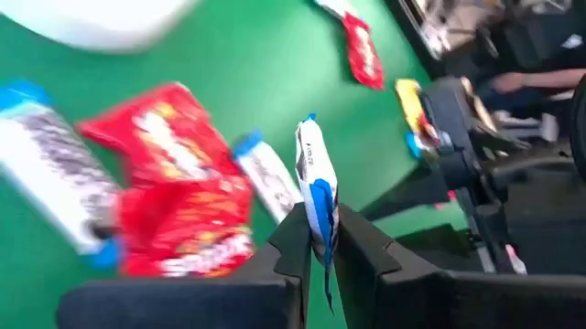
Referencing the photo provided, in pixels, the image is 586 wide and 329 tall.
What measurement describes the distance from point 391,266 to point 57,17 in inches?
7.15

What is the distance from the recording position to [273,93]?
0.838 feet

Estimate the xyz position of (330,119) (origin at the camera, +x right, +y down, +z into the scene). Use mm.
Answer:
(36, -48, 298)

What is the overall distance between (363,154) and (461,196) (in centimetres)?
12.6

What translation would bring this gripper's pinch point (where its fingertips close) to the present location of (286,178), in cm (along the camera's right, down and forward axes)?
(-1.7, -1.0, 11.9)

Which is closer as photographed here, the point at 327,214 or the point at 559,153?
the point at 327,214

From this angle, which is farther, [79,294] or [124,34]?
[124,34]

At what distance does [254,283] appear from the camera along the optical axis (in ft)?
0.115

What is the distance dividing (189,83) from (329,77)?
0.158m

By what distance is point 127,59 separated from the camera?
0.599 feet

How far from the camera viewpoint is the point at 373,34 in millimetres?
404

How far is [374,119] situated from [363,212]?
0.520ft

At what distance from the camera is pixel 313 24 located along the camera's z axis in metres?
0.319

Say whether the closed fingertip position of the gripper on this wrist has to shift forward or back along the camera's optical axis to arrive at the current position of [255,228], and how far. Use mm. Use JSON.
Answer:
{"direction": "forward", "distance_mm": 101}

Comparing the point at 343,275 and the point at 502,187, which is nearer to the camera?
the point at 343,275

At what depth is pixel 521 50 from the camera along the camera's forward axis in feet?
1.322

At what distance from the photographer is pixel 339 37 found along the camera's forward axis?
345 millimetres

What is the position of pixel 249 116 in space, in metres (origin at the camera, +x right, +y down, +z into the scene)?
(-0.036, -0.040, 0.233)

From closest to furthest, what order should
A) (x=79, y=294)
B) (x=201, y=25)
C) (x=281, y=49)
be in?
1. (x=79, y=294)
2. (x=201, y=25)
3. (x=281, y=49)

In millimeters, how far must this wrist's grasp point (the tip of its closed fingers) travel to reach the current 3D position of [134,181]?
111

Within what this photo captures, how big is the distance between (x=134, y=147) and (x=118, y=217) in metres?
0.039

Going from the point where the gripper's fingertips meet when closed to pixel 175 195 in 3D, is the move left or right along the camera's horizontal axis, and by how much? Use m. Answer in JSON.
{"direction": "left", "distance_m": 0.077}

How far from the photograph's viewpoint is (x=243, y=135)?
22.4 cm

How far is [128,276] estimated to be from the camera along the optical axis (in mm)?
148

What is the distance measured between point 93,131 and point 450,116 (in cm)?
20.4

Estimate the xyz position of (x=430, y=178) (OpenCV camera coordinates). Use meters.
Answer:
(0.089, 0.008, 0.195)

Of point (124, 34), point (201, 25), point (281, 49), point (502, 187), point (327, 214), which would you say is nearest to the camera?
point (327, 214)
